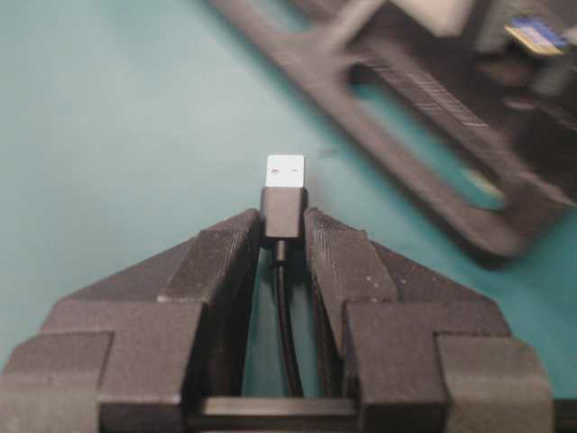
Could you estimate how far the vise at (433,118) is from the camera in meters? Just the number.
Answer:
0.201
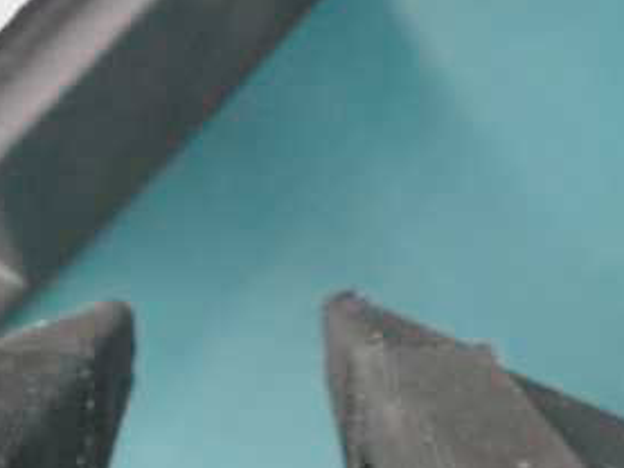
Could you estimate how far the spot at (341,253) is from the camera in meters? Just the number.
Answer:
0.273
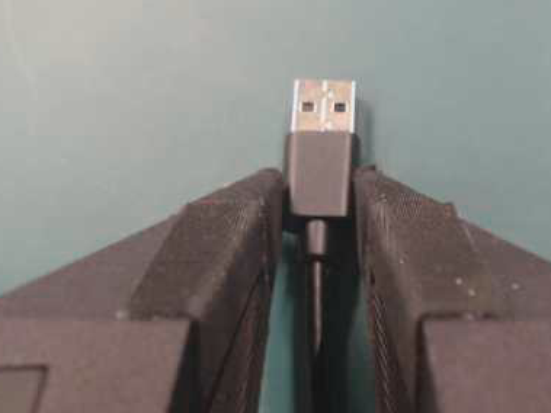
Could you estimate how far the spot at (364,80) is from the camera in meters? Just the number.
Answer:
0.166
